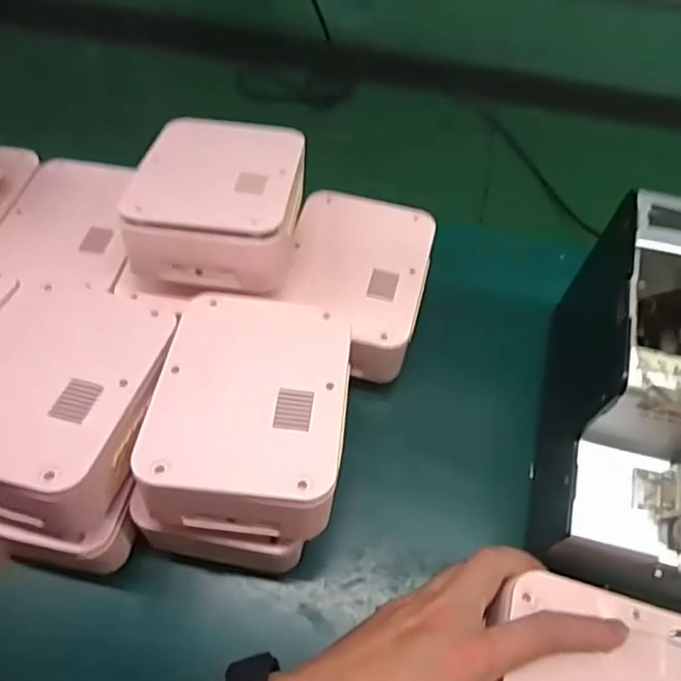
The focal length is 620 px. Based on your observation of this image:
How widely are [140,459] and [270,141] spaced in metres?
0.230

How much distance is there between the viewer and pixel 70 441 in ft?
0.983

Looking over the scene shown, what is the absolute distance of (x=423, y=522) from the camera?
0.396 metres

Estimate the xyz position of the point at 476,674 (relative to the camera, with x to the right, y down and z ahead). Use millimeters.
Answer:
(64, 156, 292)

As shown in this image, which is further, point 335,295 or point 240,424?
point 335,295

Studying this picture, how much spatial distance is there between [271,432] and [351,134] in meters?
0.404

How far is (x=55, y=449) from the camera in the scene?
29.4 cm

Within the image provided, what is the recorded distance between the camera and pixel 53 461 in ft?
0.955

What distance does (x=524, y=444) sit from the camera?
0.417m

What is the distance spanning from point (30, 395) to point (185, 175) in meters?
0.160

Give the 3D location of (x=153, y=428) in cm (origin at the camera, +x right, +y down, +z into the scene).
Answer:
(-9.2, 4.3, 30.7)

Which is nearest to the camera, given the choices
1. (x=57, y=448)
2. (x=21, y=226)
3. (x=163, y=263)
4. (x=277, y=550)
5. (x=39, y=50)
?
(x=57, y=448)

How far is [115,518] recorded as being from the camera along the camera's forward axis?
339 millimetres

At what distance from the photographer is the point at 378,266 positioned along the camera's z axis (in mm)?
430

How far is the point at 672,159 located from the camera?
2.437ft

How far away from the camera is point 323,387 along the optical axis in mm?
329

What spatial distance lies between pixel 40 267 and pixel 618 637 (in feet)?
1.290

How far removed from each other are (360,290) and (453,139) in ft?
0.891

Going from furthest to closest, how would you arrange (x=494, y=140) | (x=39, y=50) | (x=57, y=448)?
(x=494, y=140)
(x=39, y=50)
(x=57, y=448)

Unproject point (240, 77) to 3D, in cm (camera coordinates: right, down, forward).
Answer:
(-10.0, -26.2, 62.1)

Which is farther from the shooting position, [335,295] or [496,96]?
[496,96]

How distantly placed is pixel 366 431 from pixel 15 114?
353mm
